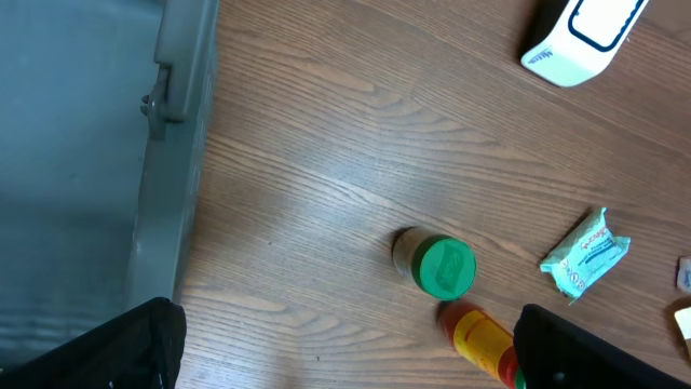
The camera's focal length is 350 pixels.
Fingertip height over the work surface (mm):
323
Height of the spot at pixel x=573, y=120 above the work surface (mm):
0
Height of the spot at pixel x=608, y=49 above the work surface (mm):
67
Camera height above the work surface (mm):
415
